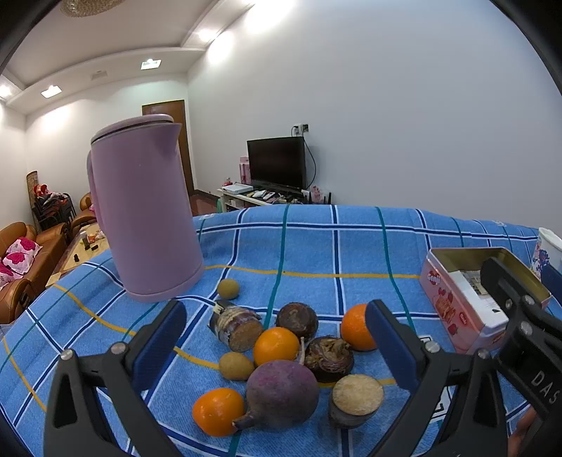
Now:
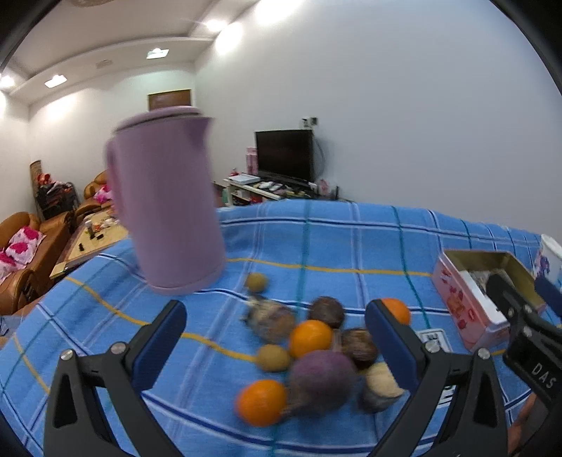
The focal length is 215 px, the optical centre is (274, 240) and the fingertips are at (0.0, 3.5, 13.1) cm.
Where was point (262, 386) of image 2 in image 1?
[218, 395]
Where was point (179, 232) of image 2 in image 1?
[152, 239]
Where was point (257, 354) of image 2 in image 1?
[219, 362]
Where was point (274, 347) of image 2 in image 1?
[236, 354]
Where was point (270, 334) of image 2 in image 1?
[233, 341]
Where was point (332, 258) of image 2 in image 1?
[310, 263]
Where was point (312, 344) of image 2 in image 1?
[274, 353]
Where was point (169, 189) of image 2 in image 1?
[141, 197]
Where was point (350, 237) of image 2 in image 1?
[331, 240]
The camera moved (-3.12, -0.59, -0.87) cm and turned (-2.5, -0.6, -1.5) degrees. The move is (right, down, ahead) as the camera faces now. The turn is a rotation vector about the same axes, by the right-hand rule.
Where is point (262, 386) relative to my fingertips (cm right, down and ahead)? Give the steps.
In image 1: (218, 395)
Lens distortion: too large to triangulate
Estimated depth ~ 13.0 cm
Right of the camera ~ -0.9 cm
Down from the camera ~ 10.6 cm
From the fingertips = (right, down, depth) - fingertips = (-0.9, 10.6, 13.0) - (0.0, 3.5, 13.1) = (-0.9, 7.1, -0.1) cm
Between the fingers? no
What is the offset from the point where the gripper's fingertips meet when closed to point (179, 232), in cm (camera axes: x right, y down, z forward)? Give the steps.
In image 1: (152, 239)
Lens distortion: too large to triangulate
Estimated depth ~ 23.5 cm
Right of the camera ~ -11.2 cm
Down from the camera ~ -1.0 cm
From the fingertips = (right, down, depth) - fingertips = (-11.2, -1.0, 23.5) - (0.0, 3.5, 13.1) = (-11.2, -4.5, 10.4) cm
Between the fingers? no
